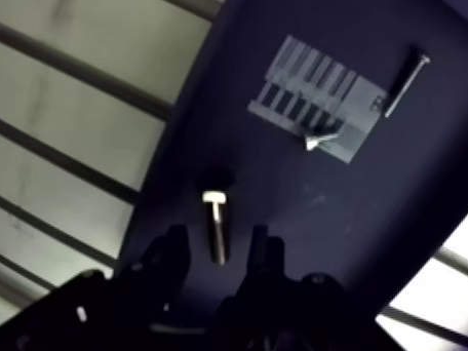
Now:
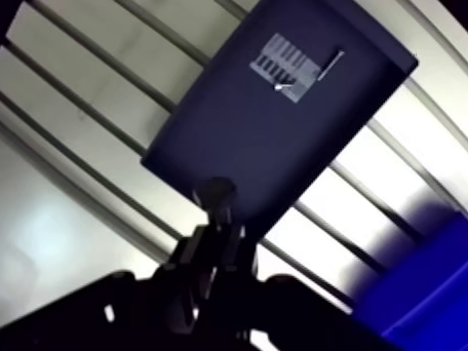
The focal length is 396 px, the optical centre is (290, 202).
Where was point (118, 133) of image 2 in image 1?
[72, 239]
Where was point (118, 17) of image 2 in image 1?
[10, 67]
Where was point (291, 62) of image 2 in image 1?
[329, 88]
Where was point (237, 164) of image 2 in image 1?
hidden
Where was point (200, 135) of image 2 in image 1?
[191, 236]
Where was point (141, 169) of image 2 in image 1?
hidden
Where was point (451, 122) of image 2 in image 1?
out of view
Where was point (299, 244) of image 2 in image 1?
hidden
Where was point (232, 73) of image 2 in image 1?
[219, 128]
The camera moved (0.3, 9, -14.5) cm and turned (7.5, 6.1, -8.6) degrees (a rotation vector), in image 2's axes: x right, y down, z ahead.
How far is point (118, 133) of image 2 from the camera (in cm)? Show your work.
Same point in image 1: (72, 239)
Lens distortion: too large to triangulate
Depth by eye ≈ 33.4 cm
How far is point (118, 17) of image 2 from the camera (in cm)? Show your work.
Same point in image 1: (10, 67)
Lens distortion: too large to triangulate
Depth by eye ≈ 28.9 cm
